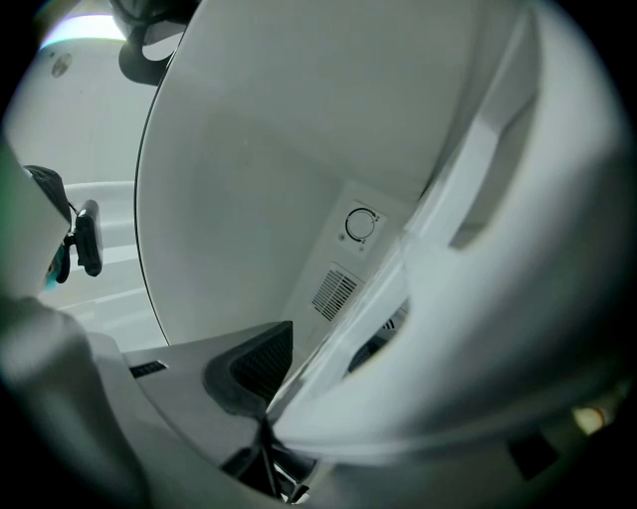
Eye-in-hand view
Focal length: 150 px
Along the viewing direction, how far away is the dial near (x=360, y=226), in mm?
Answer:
202
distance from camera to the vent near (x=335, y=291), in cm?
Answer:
23.3
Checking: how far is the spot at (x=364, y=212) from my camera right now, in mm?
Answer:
197
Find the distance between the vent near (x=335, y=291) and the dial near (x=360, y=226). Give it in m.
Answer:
0.108
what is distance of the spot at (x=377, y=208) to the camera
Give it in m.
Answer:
0.188
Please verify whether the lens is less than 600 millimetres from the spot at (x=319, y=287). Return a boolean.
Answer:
true
